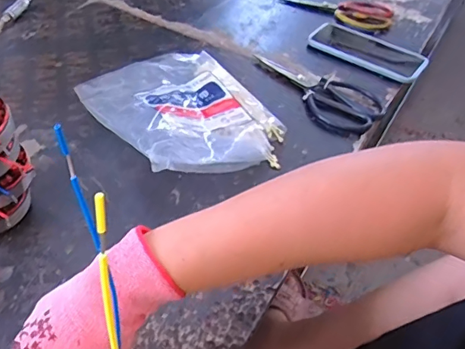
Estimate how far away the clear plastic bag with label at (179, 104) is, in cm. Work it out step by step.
Opposite edges: (88, 111), (271, 113)
Actual size ≈ 22.9 cm
Size in pixels = √((271 - 88)² + (113 - 111)²) = 183 px
Focal length ≈ 470 px
Distance = focal length × actual size / size in pixels = 470 × 22.9 / 183 = 58.8 cm
